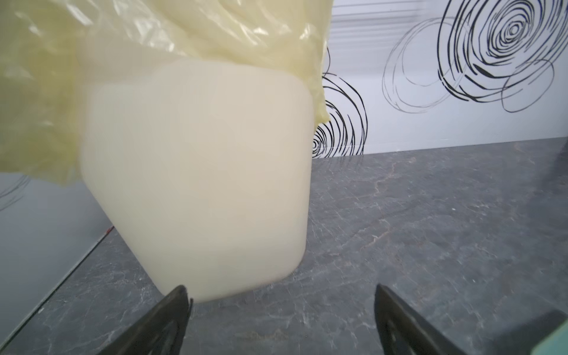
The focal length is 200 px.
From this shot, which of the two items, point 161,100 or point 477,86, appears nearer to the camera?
point 161,100

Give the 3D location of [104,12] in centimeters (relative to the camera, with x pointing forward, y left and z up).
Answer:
(8.0, 7.1, 6.3)

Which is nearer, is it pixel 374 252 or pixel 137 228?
pixel 137 228

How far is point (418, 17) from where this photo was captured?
1.425ft

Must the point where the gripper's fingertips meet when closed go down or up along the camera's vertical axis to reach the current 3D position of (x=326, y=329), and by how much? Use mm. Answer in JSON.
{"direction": "down", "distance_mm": 83}

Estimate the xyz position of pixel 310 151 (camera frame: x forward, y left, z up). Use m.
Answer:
(0.169, -0.024, 0.023)

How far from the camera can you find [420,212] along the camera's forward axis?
12.54 inches

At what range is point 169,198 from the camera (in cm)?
13.2

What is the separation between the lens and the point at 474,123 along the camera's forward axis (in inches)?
21.26

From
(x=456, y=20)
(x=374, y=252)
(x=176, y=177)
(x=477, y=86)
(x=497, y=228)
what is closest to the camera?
(x=176, y=177)

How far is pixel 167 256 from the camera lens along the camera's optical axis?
0.525 feet

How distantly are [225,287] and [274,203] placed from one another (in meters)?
0.104

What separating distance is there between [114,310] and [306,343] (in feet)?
0.691

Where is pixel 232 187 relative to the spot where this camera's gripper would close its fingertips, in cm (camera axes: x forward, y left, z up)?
(4.4, 3.4, 4.7)

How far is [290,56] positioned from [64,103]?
116mm

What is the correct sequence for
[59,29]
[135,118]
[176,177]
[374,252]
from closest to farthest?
[59,29]
[135,118]
[176,177]
[374,252]

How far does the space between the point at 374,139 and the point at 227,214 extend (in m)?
0.517

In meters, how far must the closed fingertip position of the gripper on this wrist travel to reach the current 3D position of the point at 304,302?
0.141

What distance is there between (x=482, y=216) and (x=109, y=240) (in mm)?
578

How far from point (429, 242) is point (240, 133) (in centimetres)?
29.1

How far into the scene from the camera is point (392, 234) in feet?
0.930

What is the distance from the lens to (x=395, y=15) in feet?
1.412

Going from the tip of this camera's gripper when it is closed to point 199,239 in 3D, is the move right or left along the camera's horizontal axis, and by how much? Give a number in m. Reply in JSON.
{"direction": "left", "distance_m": 0.063}

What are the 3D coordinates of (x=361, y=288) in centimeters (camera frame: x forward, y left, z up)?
(22.2, -8.9, -11.3)

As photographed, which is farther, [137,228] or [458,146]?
[458,146]

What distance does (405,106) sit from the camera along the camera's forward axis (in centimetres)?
51.7

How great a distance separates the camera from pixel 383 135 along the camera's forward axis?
1.792 ft
